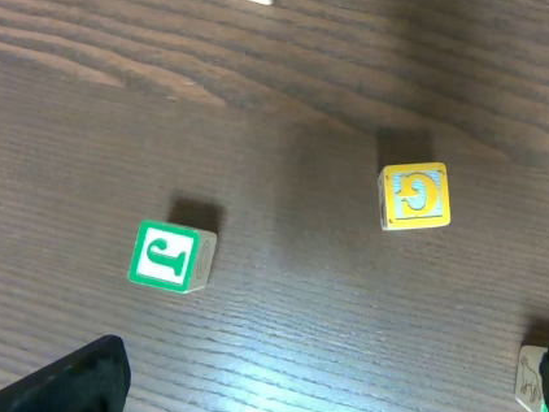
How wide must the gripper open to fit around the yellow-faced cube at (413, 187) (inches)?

I'd estimate 1.3 in.

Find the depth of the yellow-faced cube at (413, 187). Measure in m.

Its depth is about 0.202 m.

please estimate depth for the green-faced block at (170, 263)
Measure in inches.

Depth: 7.9 in.

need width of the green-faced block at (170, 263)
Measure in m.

0.038 m or so.

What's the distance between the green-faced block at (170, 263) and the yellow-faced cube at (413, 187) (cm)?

Close to 12.1 cm.

